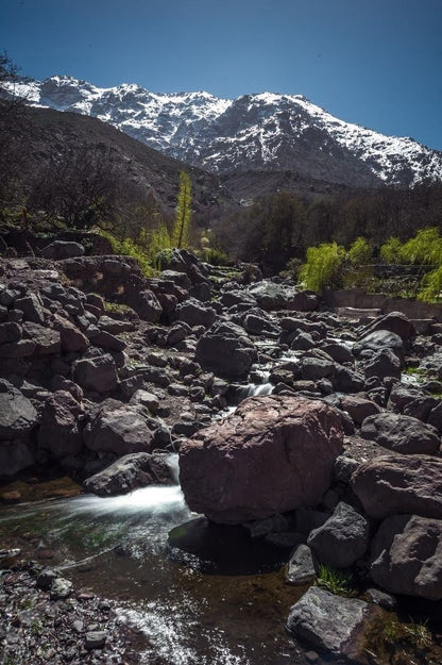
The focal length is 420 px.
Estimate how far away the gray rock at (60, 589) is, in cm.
411.7
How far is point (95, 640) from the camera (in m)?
3.547
